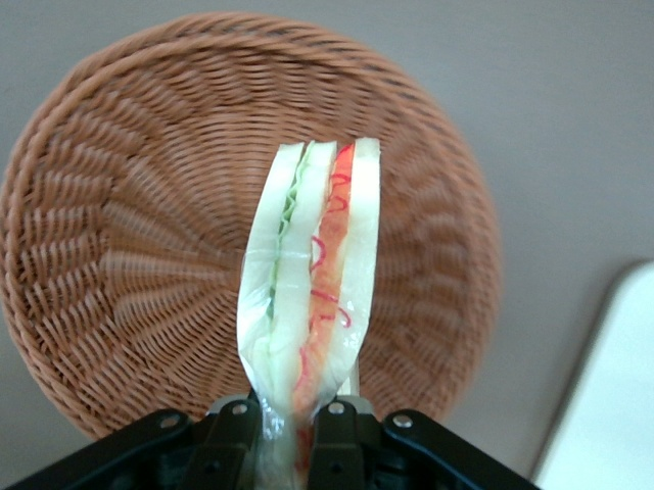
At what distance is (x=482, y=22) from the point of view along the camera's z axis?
0.828 feet

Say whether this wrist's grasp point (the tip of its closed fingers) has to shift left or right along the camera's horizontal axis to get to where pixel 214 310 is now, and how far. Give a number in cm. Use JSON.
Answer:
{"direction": "left", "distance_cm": 6.9}

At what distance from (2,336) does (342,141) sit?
29.1 cm

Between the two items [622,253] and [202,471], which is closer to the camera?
[202,471]

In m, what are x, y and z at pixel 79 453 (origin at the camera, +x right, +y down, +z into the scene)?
(-0.060, 0.049, 0.095)

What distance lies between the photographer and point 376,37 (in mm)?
254

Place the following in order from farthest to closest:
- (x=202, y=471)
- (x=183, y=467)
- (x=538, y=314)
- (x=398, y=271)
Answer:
1. (x=538, y=314)
2. (x=398, y=271)
3. (x=183, y=467)
4. (x=202, y=471)

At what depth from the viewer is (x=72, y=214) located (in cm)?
24.8

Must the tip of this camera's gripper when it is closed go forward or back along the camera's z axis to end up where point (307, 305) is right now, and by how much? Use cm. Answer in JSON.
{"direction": "back", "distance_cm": 2.9}

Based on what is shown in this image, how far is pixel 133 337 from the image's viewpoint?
0.286m

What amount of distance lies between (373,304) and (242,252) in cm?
9.7

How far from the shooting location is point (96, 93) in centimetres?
21.2

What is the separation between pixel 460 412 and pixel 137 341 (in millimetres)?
251

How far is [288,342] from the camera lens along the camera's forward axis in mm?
129

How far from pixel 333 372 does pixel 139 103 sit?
0.197 meters

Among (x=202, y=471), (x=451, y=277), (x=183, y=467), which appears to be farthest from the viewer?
(x=451, y=277)

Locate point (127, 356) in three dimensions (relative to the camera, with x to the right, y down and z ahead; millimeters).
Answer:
(-147, 77, 285)

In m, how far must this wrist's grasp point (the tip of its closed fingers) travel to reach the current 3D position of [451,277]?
0.124

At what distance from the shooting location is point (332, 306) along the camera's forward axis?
0.135m

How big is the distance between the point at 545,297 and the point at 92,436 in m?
0.325

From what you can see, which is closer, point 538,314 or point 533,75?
point 533,75

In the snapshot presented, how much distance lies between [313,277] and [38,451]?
12.84 inches

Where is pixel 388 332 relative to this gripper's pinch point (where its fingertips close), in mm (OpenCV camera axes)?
(54, 6, 118)

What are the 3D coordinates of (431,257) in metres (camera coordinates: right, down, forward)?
(0.066, 0.005, 0.258)

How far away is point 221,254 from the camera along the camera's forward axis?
27.1 centimetres

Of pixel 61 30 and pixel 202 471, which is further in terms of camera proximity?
pixel 61 30

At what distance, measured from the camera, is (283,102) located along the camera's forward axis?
9.74 inches
